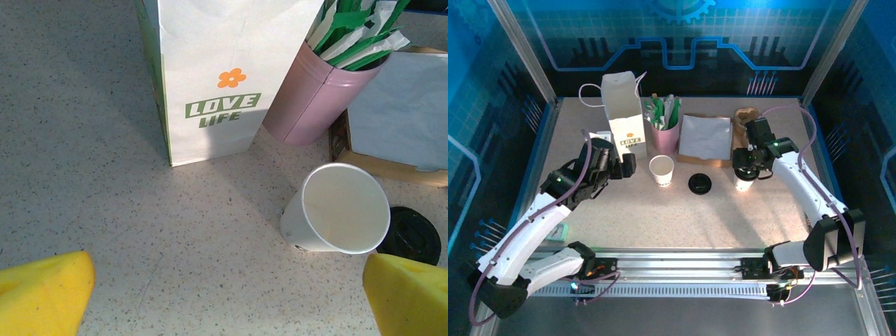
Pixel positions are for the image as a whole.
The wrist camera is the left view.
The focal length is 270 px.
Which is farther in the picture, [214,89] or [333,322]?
[333,322]

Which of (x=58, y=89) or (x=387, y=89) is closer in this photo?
(x=58, y=89)

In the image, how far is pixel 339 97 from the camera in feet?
0.972

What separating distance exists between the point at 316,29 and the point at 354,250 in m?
0.202

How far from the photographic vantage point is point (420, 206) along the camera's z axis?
387 mm

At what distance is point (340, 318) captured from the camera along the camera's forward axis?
31.7 cm

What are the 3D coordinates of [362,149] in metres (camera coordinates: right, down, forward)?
(0.191, -0.025, 0.372)

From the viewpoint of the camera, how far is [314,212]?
1.192 feet

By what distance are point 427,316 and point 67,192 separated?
365mm

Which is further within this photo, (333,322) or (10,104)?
(10,104)

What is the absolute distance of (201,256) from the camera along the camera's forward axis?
1.069 feet

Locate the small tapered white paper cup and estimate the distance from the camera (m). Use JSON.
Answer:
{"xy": [336, 210], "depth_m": 0.336}

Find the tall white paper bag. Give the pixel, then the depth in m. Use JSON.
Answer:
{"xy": [224, 70], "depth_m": 0.216}

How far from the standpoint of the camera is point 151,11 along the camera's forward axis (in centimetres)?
16.2

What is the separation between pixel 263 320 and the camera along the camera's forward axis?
0.307 meters

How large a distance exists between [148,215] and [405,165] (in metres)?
0.332

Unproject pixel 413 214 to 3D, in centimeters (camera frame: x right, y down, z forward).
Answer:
(25.4, 6.3, 36.0)

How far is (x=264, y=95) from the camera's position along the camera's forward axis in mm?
266

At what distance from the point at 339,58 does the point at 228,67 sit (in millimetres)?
110
